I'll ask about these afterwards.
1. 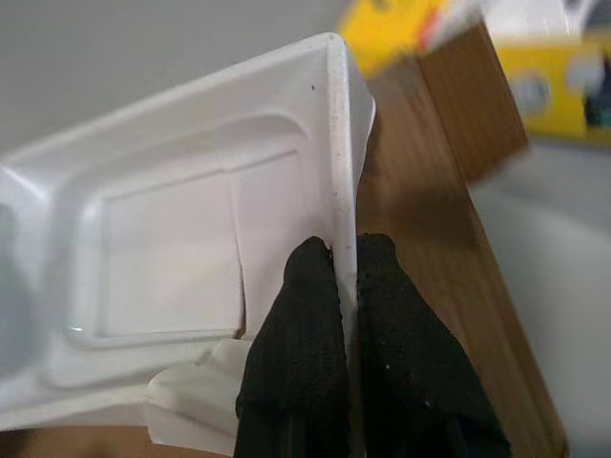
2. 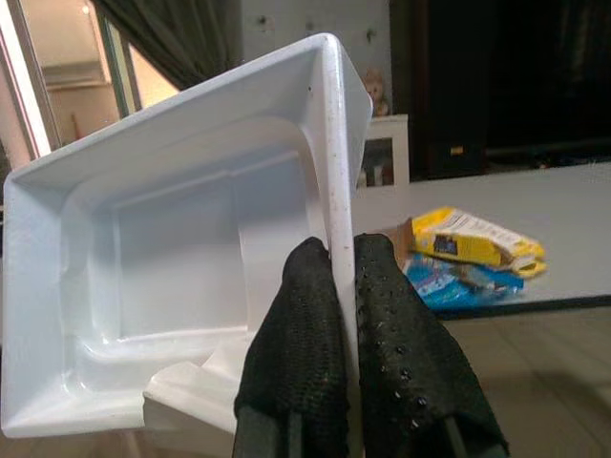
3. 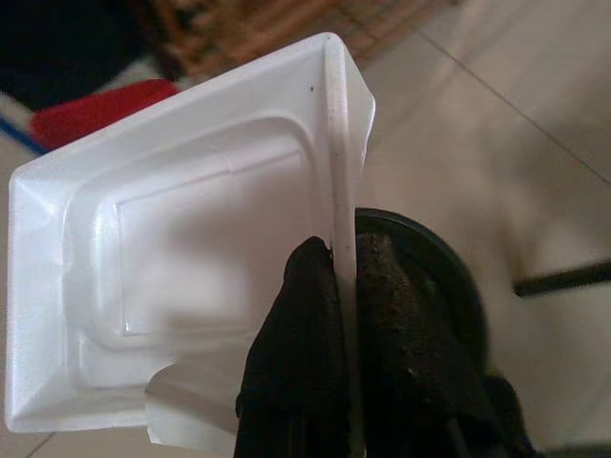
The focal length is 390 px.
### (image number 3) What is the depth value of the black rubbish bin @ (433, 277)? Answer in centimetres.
I'd estimate 47.6 cm.

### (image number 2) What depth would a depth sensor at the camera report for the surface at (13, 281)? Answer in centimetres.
17.2 cm.

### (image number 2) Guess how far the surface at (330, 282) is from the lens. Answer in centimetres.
Somewhere near 7.3 cm.

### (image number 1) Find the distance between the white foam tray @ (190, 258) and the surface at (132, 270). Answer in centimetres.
It comes to 3.2 cm.

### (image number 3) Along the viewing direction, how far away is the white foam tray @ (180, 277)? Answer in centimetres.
The camera is 15.7 cm from the white foam tray @ (180, 277).

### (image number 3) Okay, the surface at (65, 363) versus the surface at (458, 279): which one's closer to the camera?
The surface at (65, 363), by the look of it.

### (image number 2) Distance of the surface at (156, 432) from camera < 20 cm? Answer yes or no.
yes

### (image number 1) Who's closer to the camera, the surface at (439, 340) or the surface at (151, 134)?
The surface at (439, 340) is in front.

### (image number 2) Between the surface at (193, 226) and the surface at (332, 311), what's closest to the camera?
The surface at (332, 311).

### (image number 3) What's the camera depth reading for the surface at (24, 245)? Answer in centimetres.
I'd say 16.7 cm.

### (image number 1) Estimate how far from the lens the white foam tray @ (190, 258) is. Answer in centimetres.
15.2 cm, roughly.

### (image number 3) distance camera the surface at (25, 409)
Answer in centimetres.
The camera is 15.7 cm from the surface at (25, 409).

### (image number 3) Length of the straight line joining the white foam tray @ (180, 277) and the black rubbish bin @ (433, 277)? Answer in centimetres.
Just about 38.3 cm.

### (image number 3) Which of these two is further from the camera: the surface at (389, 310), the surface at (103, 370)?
Farther: the surface at (103, 370)

